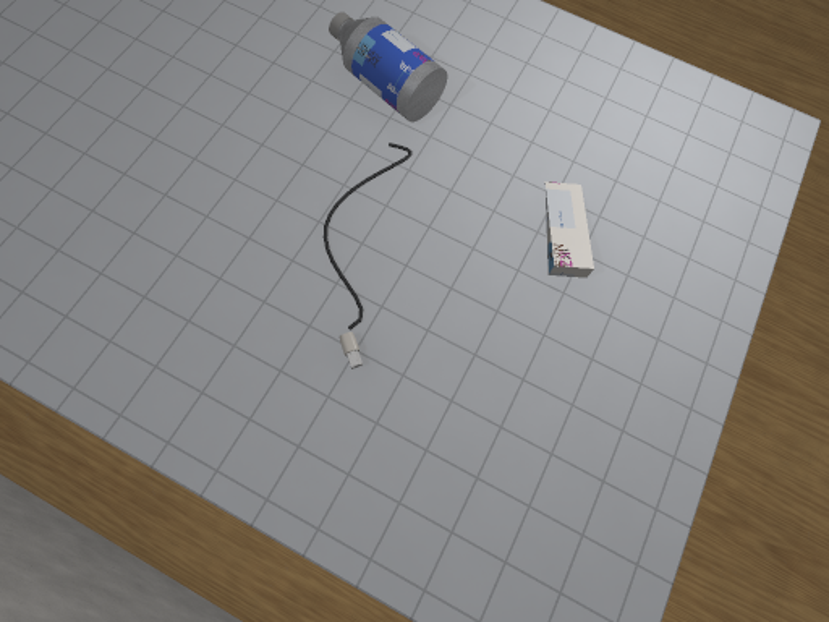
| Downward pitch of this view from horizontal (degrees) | 69 |
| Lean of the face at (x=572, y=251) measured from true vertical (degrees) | 79 |
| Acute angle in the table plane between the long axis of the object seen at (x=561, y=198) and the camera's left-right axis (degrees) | 87 |
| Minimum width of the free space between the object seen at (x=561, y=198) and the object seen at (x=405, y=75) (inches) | 6 |
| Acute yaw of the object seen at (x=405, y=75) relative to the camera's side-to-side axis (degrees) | 44 |
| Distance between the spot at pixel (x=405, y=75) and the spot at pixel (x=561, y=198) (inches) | 9 |
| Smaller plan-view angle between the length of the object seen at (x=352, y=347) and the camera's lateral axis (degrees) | 70 |
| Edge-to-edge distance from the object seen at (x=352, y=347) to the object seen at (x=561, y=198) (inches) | 9 |
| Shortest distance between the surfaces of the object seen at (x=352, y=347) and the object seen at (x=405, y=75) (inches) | 10 |
